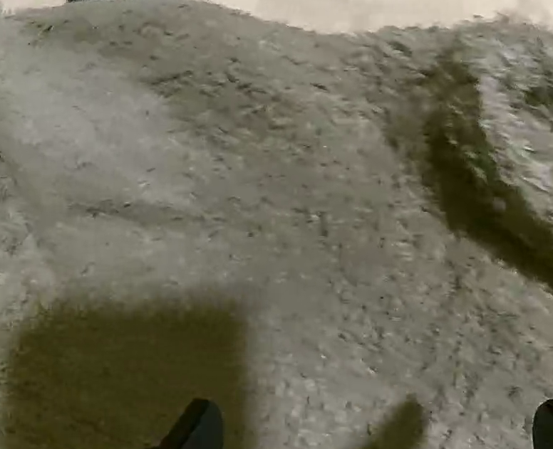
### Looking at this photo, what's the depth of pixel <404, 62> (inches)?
Roughly 6.6in.

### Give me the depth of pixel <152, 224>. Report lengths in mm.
I'd estimate 177mm.

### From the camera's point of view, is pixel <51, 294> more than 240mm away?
no

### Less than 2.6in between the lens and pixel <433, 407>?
no

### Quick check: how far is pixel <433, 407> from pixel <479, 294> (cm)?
Just about 4.7cm.

